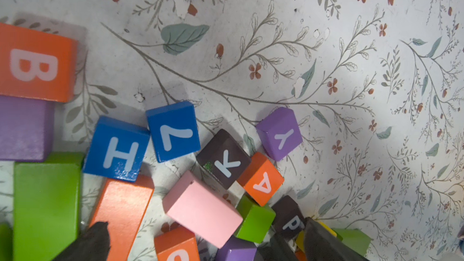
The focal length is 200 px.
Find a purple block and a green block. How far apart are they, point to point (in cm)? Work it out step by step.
Purple block: pixel (8, 124), depth ~ 9.7 cm
Green block: pixel (47, 183), depth ~ 10.8 cm
Difference across the image ~ 3.1 cm
Depth difference = 10.8 - 9.7 = 1.1 cm
Total distance = sqrt(difference across the image**2 + depth difference**2) = sqrt(3.1**2 + 1.1**2) = 3.3 cm
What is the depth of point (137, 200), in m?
0.13
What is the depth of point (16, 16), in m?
0.10
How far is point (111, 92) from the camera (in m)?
0.12
